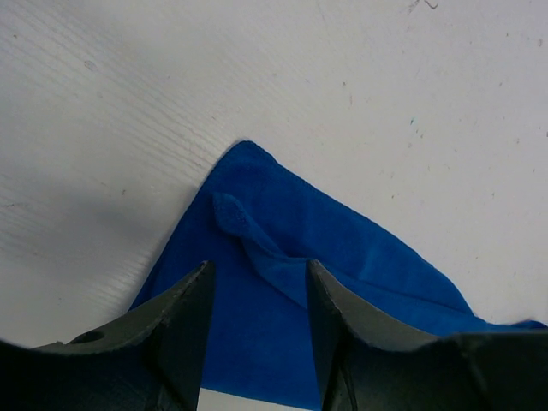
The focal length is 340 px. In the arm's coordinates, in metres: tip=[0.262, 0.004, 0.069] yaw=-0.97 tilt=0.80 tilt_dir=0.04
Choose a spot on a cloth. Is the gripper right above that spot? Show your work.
Cloth: at (255, 218)
Going straight down, the gripper lands at: (215, 232)
Offset right in the image ~ 0.027 m
Offset up in the image ~ 0.006 m
Image right, in the arm's axes = (cos(yaw), sin(yaw)) = (cos(-0.97), sin(-0.97)) = (0.565, -0.825)
Image up, in the arm's axes = (-sin(yaw), cos(yaw)) = (0.825, 0.565)
Move = offset right * image right + offset up * image up = 0.027 * (0.565, -0.825) + 0.006 * (0.825, 0.565) = (0.020, -0.019) m
New position = tip + move = (0.262, 0.004) + (0.020, -0.019) = (0.282, -0.015) m
Distance to move = sqrt(0.020**2 + (-0.019)**2) = 0.028 m
Lined up (within 0.02 m)? 0.028 >= 0.02, so no
